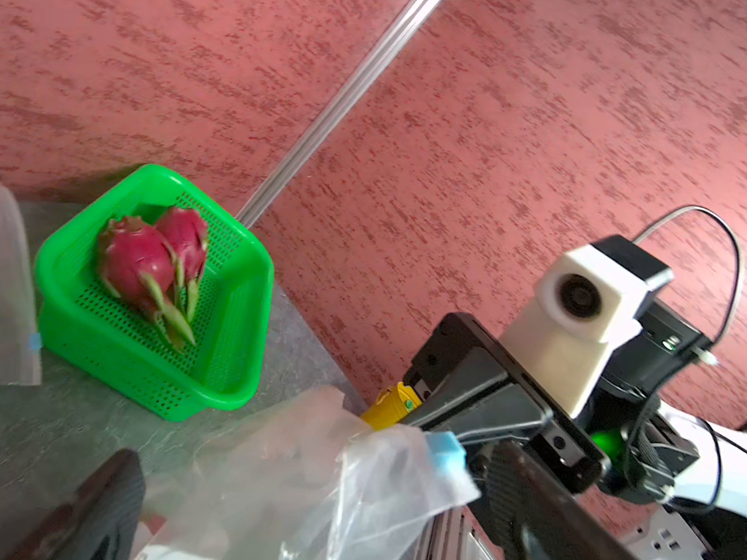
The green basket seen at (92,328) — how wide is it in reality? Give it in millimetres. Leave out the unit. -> 268
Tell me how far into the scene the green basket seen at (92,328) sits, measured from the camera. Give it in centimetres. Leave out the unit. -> 36.0
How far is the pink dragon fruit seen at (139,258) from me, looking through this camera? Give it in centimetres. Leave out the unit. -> 49.0
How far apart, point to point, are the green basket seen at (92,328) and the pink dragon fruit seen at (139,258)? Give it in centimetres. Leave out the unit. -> 14.2
